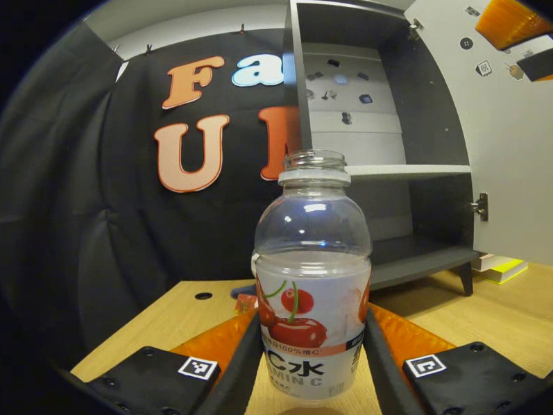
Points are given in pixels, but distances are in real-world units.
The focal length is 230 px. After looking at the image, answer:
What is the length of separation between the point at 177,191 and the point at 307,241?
31.27 inches

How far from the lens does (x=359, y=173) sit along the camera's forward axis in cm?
31.2

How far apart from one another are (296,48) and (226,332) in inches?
17.78

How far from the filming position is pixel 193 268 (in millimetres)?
788

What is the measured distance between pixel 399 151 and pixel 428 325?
1.855ft

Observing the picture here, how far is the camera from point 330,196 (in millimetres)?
107

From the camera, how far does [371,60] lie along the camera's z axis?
23.62 inches

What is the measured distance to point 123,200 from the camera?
778mm

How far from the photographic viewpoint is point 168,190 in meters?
0.789

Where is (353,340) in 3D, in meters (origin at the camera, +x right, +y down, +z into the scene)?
(0.039, 0.085, 0.098)

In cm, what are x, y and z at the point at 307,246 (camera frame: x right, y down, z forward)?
(1.4, 2.0, 9.9)

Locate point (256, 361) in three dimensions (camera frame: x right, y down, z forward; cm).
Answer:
(-1.6, 10.0, 9.9)

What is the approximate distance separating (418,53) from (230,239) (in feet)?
3.062

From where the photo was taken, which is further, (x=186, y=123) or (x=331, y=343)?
(x=186, y=123)

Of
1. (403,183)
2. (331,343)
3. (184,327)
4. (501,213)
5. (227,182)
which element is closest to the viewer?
(331,343)

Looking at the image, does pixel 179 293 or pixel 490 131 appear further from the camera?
pixel 179 293

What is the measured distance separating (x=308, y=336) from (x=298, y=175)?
0.093 metres

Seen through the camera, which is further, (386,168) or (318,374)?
(386,168)

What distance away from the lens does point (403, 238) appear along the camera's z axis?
20.59 inches

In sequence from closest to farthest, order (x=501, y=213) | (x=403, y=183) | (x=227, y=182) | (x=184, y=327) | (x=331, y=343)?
(x=331, y=343) → (x=501, y=213) → (x=184, y=327) → (x=403, y=183) → (x=227, y=182)

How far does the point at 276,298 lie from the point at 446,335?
1.235 ft

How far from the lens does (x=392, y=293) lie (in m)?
0.454

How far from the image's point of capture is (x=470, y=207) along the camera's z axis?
12.82 inches
